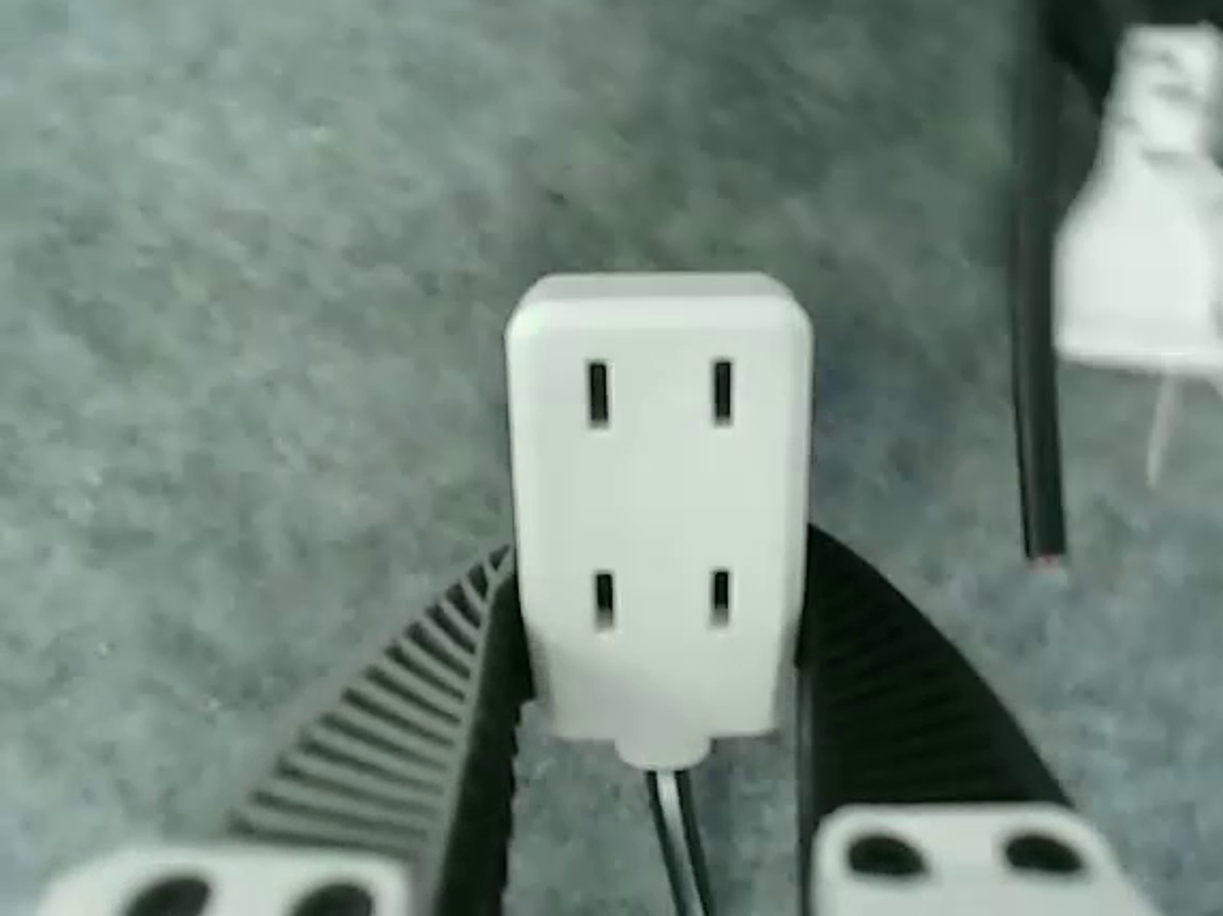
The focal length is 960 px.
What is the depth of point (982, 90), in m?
0.12
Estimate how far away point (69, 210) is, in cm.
11.6
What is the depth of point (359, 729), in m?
0.09
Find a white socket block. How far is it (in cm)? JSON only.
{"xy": [656, 387], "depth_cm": 9.5}
